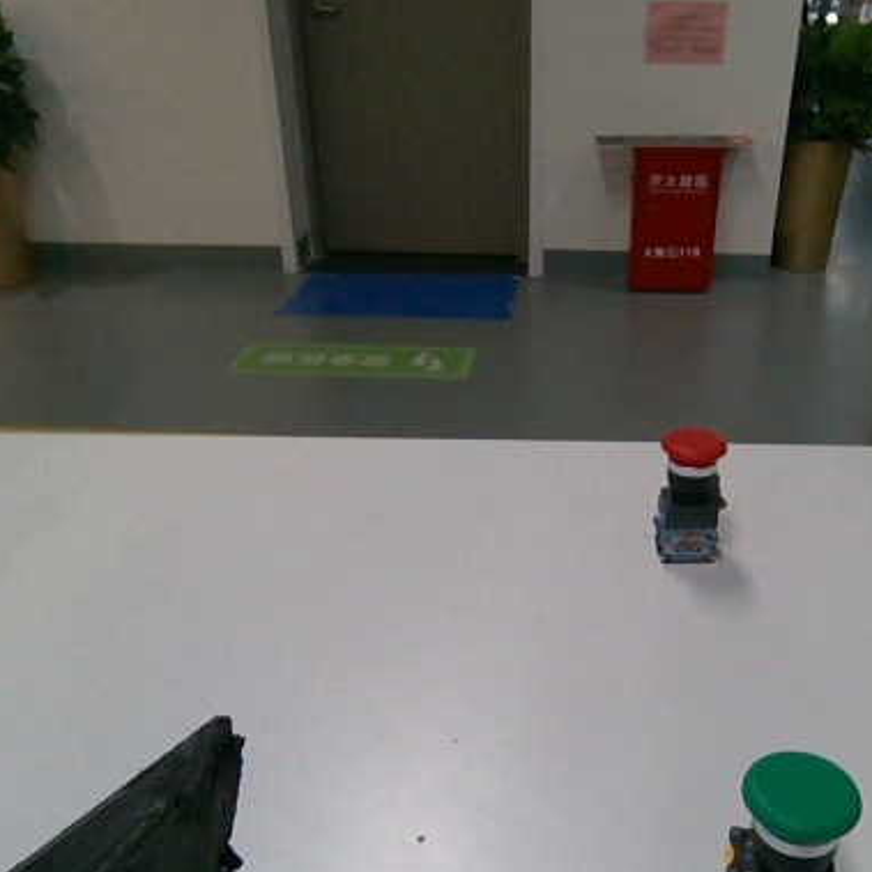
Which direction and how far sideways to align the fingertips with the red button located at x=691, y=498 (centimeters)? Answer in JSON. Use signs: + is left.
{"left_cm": -8.2}
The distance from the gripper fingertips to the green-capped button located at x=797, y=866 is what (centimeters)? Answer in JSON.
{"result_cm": 22.0}
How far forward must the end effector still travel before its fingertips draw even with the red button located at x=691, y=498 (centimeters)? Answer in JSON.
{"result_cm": 39.9}
